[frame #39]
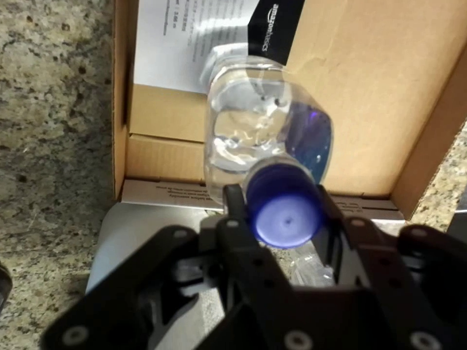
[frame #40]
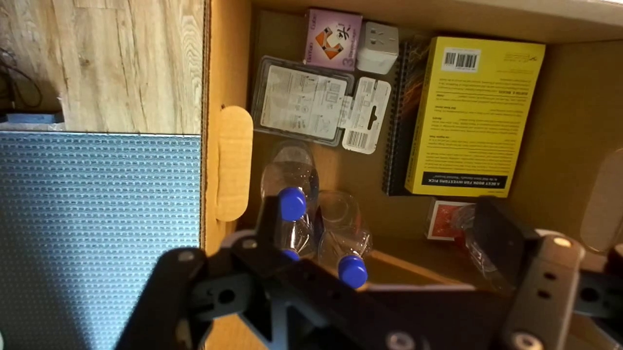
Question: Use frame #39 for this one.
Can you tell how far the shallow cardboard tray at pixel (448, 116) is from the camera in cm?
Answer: I'd estimate 35.7 cm.

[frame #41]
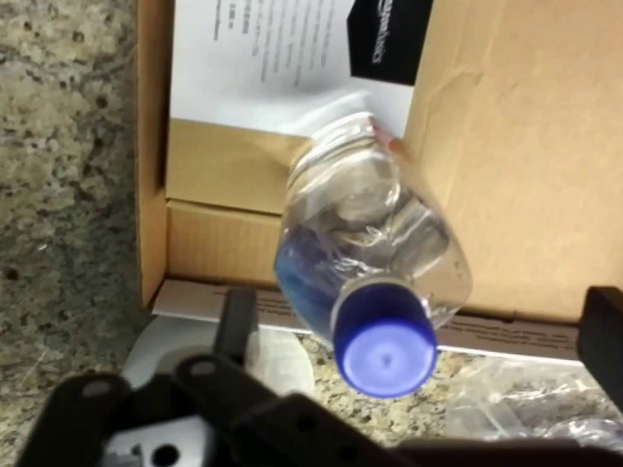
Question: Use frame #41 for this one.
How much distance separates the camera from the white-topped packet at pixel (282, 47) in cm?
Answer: Around 30.8 cm.

